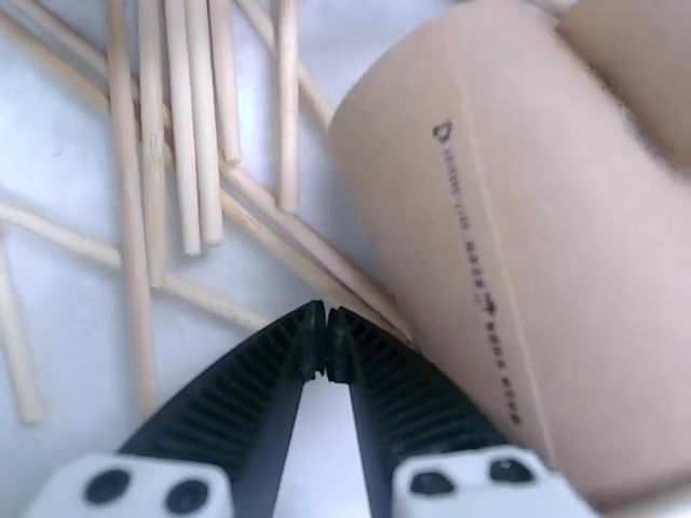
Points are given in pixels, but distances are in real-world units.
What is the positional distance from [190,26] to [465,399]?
12.8 cm

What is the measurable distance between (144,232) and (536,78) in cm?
11.2

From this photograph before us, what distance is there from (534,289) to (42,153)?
0.14 meters

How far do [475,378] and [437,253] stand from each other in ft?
0.09

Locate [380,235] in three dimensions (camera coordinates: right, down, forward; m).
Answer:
(0.005, -0.006, 0.113)

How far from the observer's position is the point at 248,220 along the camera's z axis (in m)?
0.15

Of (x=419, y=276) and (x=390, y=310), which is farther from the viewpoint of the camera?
(x=390, y=310)

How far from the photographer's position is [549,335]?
8.8cm

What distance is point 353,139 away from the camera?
0.374 feet

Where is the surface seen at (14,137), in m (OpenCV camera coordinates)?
(-0.102, -0.036, 0.145)

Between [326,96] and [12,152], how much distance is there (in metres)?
0.10

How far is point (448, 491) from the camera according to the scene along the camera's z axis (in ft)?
0.24

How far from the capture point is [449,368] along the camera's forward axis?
0.10 m

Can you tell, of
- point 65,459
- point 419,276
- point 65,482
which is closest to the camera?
point 65,482

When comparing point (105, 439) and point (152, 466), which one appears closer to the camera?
point (152, 466)

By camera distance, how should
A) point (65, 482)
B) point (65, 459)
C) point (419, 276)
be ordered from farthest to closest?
point (65, 459) > point (419, 276) > point (65, 482)

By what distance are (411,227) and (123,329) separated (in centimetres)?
9.2

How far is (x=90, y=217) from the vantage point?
0.14 metres

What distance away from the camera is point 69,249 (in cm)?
14.3

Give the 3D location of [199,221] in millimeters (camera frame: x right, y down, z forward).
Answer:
(-47, -11, 144)

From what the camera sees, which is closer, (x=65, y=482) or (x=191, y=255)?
(x=65, y=482)

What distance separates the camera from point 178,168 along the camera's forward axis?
0.14m

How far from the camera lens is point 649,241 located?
85mm
